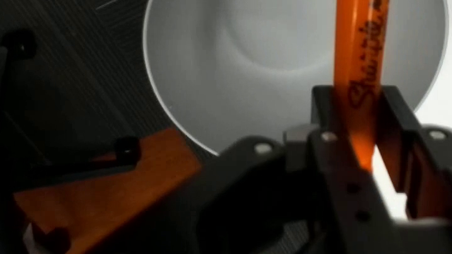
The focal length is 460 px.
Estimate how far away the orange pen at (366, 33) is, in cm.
15.6
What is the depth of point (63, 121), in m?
1.22
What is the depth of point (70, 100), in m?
1.20
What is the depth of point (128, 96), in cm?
119.9
